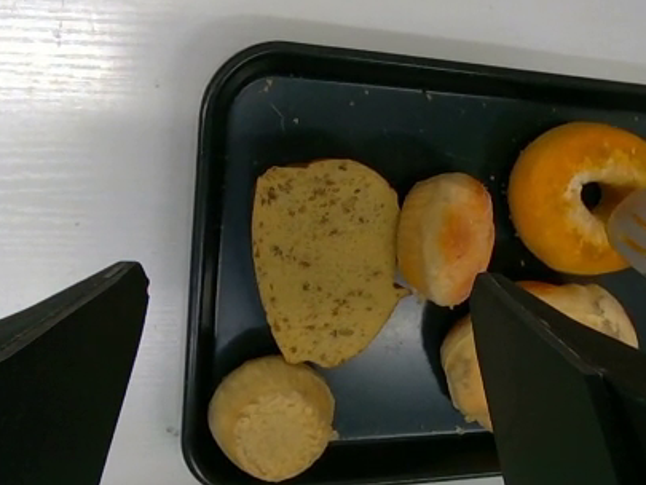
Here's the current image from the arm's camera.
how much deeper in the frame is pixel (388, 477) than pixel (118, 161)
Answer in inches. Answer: Roughly 2.6in.
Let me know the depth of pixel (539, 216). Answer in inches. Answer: It's 13.2in away.
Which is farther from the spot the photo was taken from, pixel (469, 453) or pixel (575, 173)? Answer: The more distant is pixel (469, 453).
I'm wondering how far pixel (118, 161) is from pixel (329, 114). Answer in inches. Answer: That's roughly 4.2in.
